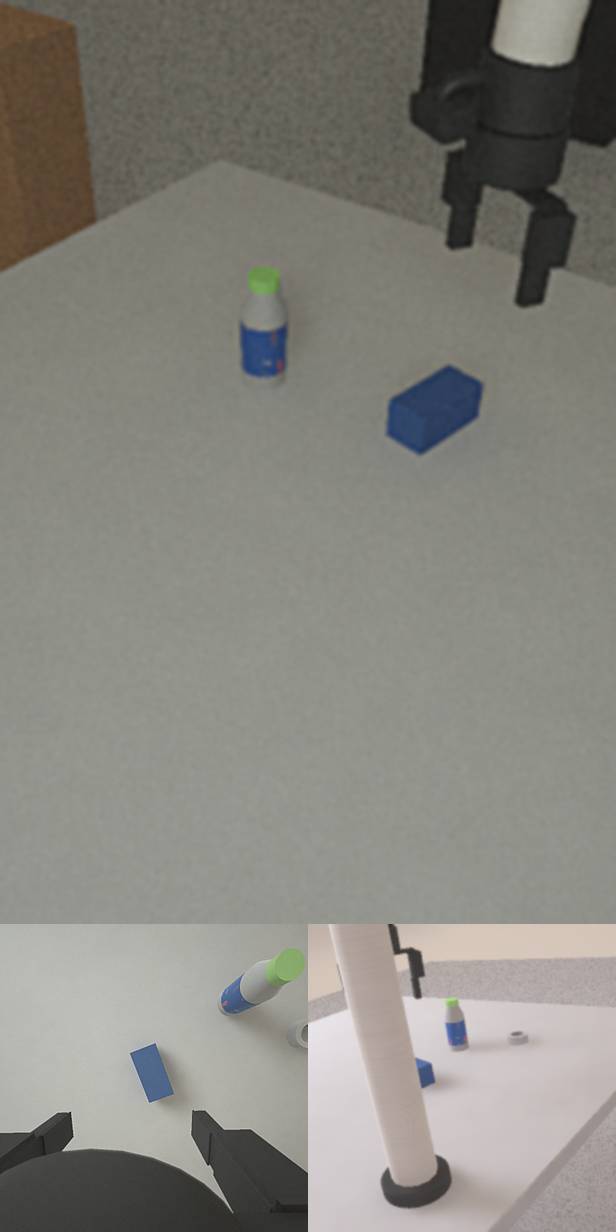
Operator: Tell me the distance from the viewpoint to the bottle at [261, 982]. [metres]
Robot: About 0.188 meters
Operator: If I drew a straight line from the bottle at [261, 982] to the block at [151, 1073], how long would it be? [metres]
Robot: About 0.174 meters
Operator: So how far away from us is the spot at pixel [97, 1014] in this picture? [metres]
Robot: About 0.277 meters
Operator: Which sits closer to the camera, the spot at pixel [280, 1031] or the block at [151, 1073], in this frame?
Robot: The block at [151, 1073]
Operator: Work out how far the spot at pixel [248, 929] is from the camera's viewpoint. [metres]
Robot: About 0.268 meters
Operator: Find the depth of the spot at pixel [78, 1101]. [metres]
Robot: About 0.299 meters
Operator: Estimate depth: the spot at pixel [78, 954]. [metres]
Robot: About 0.262 meters
Operator: Determine whether the spot at pixel [208, 998] is positioned at a distance of less than 0.1 meters from the camera. Write 1 for yes and 0 for no.
Robot: 0
